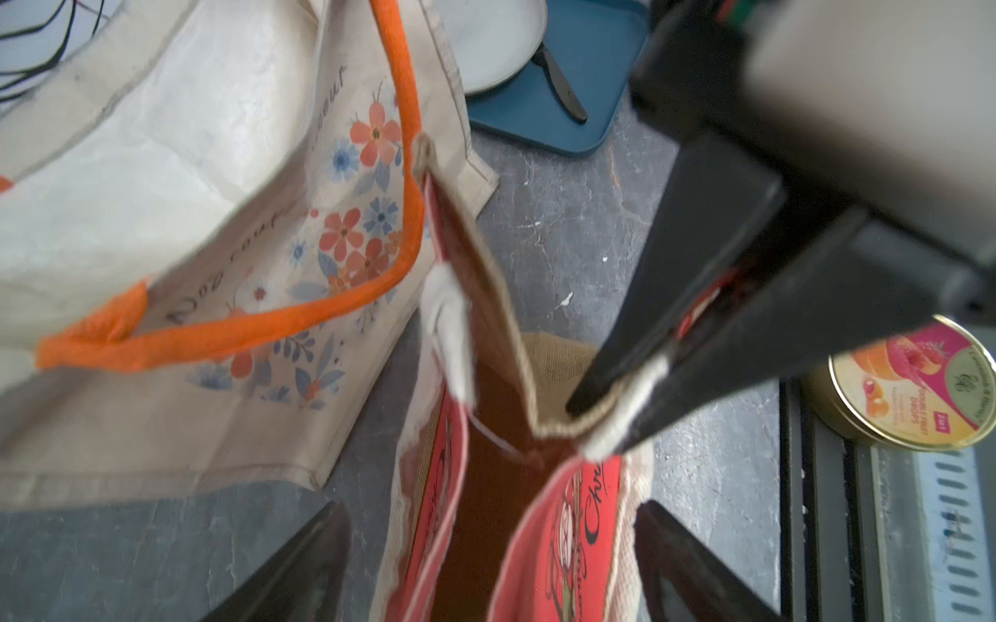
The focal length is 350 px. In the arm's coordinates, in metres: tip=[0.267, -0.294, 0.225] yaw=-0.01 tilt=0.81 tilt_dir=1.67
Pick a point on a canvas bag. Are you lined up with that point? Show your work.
Canvas bag: at (184, 428)
Going straight down, the gripper lands at: (522, 464)
Error right in the image ~ -0.187 m
Error up in the image ~ 0.024 m
Image right, in the arm's axes = (cos(yaw), sin(yaw)) = (cos(-0.01), sin(-0.01)) = (1.000, -0.010)
Image up, in the arm's axes = (-sin(yaw), cos(yaw)) = (0.010, 1.000)
Move = error right * image right + error up * image up = -0.187 * (1.000, -0.010) + 0.024 * (0.010, 1.000) = (-0.187, 0.026) m
New position = tip + move = (0.267, -0.294) + (-0.187, 0.026) = (0.080, -0.268) m
Length of the move = sqrt((-0.187)**2 + 0.026**2) = 0.189 m
Lined up (within 0.02 m)? 0.189 >= 0.02, so no
